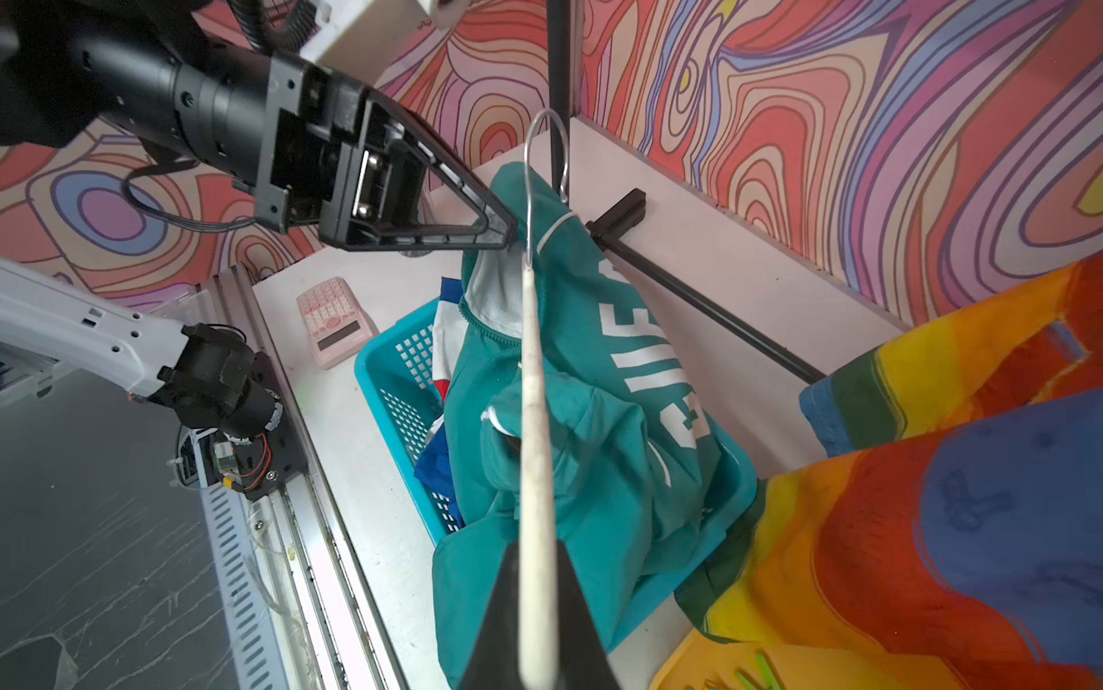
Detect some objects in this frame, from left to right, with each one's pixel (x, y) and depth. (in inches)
pink calculator: [337, 328]; 22.2 in
turquoise plastic basket: [393, 371]; 17.9 in
blue garment: [432, 468]; 13.9 in
teal hoodie: [635, 454]; 9.8 in

